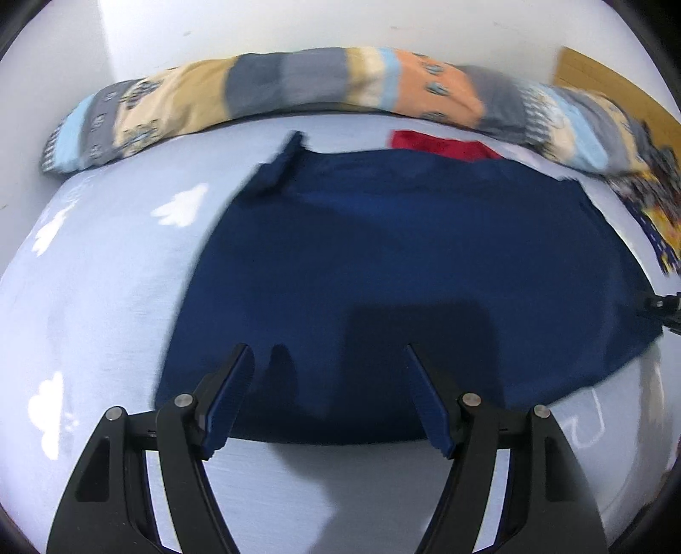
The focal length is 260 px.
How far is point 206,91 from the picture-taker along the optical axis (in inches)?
13.65

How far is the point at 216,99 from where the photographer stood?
35.7cm

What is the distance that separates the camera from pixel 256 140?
0.36 metres

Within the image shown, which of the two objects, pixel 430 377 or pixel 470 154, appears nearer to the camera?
pixel 430 377

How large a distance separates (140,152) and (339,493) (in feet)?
2.04

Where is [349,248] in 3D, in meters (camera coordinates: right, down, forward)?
(0.014, -0.021, 0.184)

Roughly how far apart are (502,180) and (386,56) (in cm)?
32.6

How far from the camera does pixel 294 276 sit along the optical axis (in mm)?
168

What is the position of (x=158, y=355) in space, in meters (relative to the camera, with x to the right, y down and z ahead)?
(-0.137, 0.061, 0.172)

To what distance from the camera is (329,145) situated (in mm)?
340

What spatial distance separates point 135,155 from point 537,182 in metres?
0.70

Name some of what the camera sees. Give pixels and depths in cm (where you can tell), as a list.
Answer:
- patterned bolster (297, 85): 35.3 cm
- bedsheet (106, 298): 19.9 cm
- white wall (297, 25)
- garment (408, 272): 16.9 cm

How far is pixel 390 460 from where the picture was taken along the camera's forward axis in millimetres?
123

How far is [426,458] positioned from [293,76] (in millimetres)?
510

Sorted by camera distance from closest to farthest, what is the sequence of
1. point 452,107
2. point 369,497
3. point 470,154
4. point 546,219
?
1. point 369,497
2. point 546,219
3. point 470,154
4. point 452,107

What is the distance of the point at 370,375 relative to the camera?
0.425 feet

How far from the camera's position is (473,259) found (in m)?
0.17

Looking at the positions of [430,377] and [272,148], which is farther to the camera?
[272,148]
